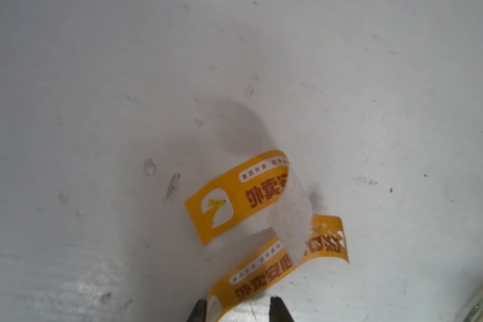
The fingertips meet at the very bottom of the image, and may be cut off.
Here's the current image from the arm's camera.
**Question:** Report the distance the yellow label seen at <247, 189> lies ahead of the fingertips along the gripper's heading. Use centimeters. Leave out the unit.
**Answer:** 1.8

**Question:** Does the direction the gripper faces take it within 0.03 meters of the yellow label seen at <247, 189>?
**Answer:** nope

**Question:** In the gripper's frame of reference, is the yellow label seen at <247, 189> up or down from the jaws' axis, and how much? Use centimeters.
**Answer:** up by 4.2

